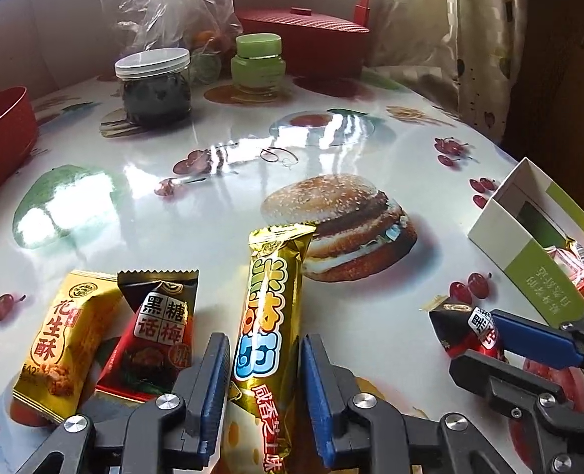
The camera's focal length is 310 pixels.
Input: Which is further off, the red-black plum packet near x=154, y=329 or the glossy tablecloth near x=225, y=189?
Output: The glossy tablecloth
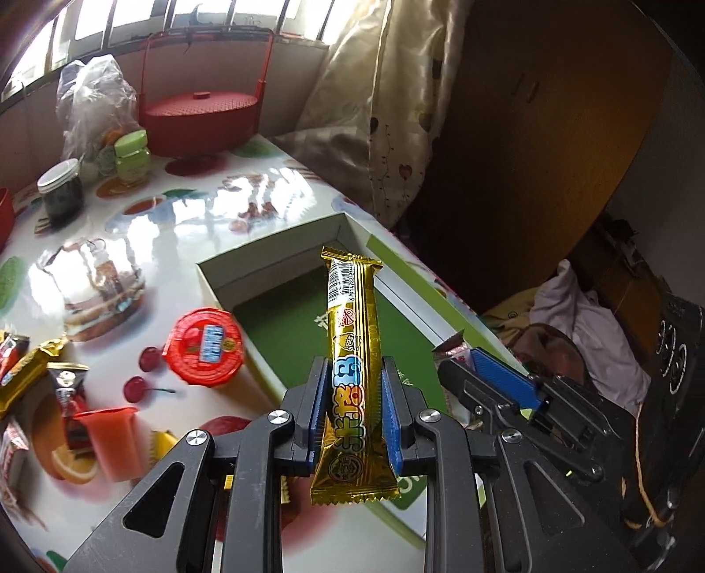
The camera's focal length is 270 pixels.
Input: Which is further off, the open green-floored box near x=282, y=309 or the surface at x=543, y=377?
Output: The open green-floored box near x=282, y=309
